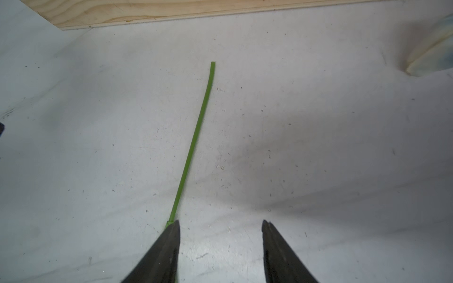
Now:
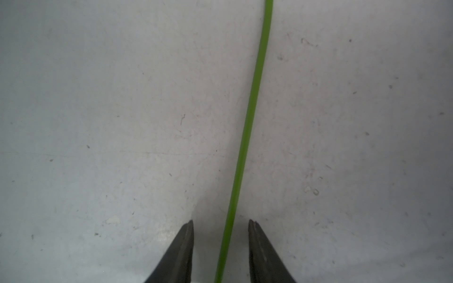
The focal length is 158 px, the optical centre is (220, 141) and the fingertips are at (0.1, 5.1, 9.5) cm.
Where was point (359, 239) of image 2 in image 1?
[245, 195]
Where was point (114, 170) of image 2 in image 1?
[124, 156]
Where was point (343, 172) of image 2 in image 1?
[236, 157]
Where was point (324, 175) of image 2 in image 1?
[227, 158]
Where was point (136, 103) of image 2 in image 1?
[137, 122]
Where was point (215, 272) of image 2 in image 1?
[169, 212]
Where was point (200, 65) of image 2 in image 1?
[167, 103]
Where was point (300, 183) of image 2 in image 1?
[214, 163]
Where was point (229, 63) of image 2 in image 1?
[181, 101]
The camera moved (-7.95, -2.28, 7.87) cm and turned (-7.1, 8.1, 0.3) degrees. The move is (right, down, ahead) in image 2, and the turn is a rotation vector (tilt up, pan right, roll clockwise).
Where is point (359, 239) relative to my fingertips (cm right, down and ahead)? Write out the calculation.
Same point in image 1: (245, 195)
Lens distortion: small
Without the rotation = (245, 195) rotated by (7.1, -8.1, -0.3) degrees = (222, 173)
Parallax in x = 222 - 359 = -137 px
Pixels from centre = 222 - 220 = 2 px
Depth = (focal length × move right - pixels from centre × move ahead) / parallax = (158 × (-7.95) - 2 × 7.87) / (-137) = (-1256.1 - 15.74) / (-137) = -1271.84 / (-137) = 9.3 cm
Right of the camera ≈ 8.3 cm
Down from the camera ≈ 5.4 cm
Offset = (right, down, depth) - fingertips = (8.3, 5.4, 9.3) - (0.1, 5.1, 9.5) = (8.2, 0.3, -0.2) cm
Between the fingers? no
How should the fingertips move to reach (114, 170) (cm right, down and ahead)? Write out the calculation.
Same point in image 1: (124, 156)
Lens distortion: small
Without the rotation = (124, 156) rotated by (7.1, -8.1, -0.3) degrees = (91, 137)
Parallax in y = 137 - 170 = -33 px
Pixels from centre = 137 - 141 = -4 px
Depth = (focal length × move down - pixels from centre × move ahead) / parallax = (158 × (-2.28) - (-4) × 7.87) / (-33) = (-360.24 - (-31.48)) / (-33) = -328.76 / (-33) = 10.0 cm
Right of the camera = (x - centre x) × depth / focal length = (114 - 220) × 10.0 / 158 = -6.7 cm
Down from the camera = (y - centre y) × depth / focal length = (170 - 141) × 10.0 / 158 = 1.8 cm
Offset = (right, down, depth) - fingertips = (-6.7, 1.8, 10.0) - (0.1, 5.1, 9.5) = (-6.8, -3.3, 0.5) cm
Between the fingers? no
